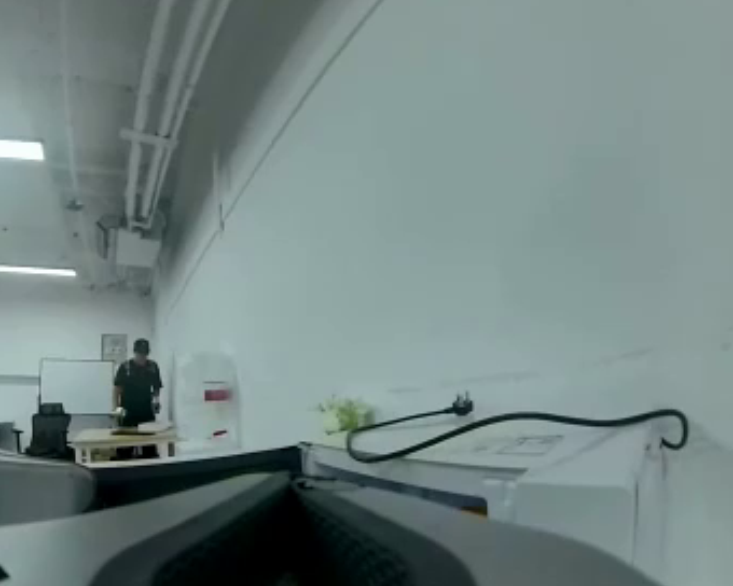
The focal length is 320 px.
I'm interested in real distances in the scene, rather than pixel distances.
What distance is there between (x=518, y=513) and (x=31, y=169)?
4448mm

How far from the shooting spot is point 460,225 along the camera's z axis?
0.674 meters

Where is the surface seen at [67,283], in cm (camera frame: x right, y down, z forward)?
(-497.6, -24.2, 404.0)

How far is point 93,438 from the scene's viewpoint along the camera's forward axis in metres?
1.985

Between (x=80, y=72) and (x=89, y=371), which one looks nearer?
(x=80, y=72)

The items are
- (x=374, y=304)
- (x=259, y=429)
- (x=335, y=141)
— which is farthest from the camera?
(x=259, y=429)

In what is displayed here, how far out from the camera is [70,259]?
3.781m

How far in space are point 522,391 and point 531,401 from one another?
0.024 m

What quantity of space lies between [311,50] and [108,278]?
5301mm

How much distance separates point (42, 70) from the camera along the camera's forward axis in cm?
149.5

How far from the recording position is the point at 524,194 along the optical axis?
1.882 feet

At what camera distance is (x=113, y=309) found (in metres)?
4.482

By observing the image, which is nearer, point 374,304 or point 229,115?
point 374,304

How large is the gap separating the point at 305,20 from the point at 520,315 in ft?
5.088

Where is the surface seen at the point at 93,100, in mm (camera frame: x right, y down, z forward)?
(-2314, -1814, 2026)

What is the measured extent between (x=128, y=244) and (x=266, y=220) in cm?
288.8

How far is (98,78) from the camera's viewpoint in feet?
6.151

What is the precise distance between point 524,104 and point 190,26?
5.236 feet

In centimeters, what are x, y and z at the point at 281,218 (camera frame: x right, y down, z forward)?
(-34.2, -31.1, 128.9)

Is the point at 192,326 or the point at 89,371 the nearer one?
the point at 192,326

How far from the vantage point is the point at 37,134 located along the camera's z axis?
1950 millimetres

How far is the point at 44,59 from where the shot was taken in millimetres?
1437

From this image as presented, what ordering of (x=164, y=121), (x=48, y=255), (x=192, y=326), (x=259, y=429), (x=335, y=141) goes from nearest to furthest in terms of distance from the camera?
(x=335, y=141), (x=259, y=429), (x=164, y=121), (x=192, y=326), (x=48, y=255)
